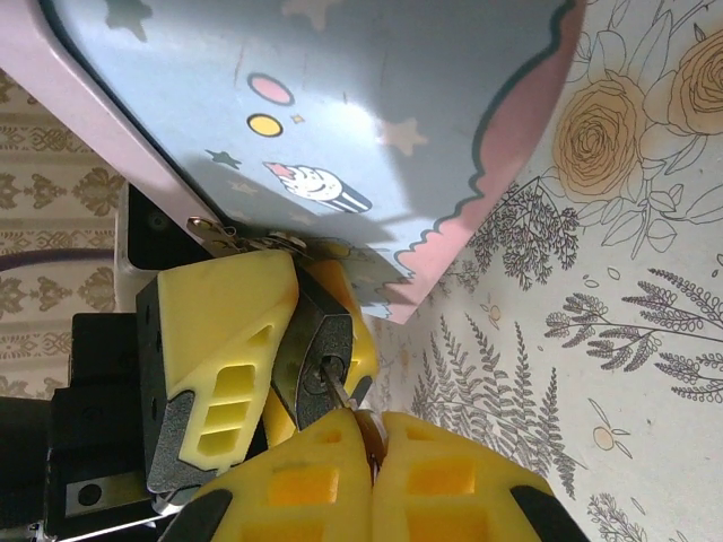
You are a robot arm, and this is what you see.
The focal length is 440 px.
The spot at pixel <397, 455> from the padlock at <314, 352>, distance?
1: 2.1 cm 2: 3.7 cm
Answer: 2
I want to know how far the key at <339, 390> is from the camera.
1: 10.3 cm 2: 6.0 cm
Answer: 1
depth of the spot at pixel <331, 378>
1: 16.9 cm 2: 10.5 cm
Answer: 2
